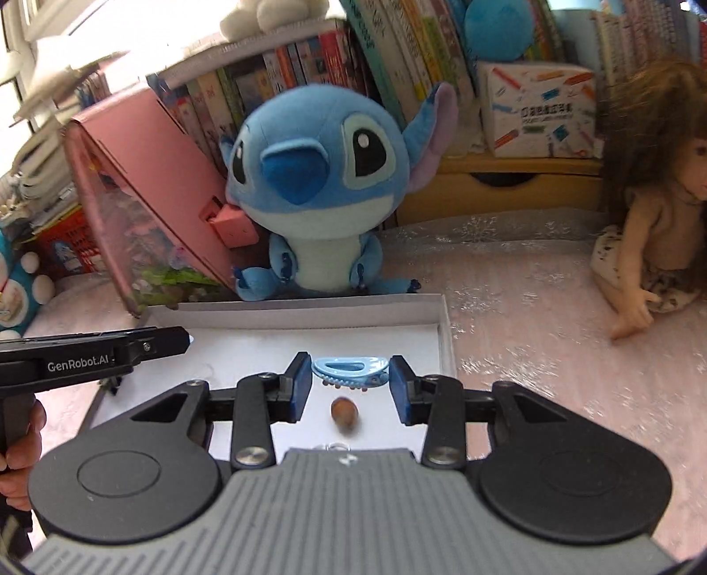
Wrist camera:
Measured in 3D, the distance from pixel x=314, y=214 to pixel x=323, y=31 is 7in.
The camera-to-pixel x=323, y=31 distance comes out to 10in.
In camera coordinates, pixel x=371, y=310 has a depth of 10in.
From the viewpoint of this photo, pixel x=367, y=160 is 8in away.
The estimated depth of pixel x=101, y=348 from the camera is 5in.
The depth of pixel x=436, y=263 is 12in.
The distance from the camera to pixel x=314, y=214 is 9in.
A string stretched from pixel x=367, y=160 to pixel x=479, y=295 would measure 6in.
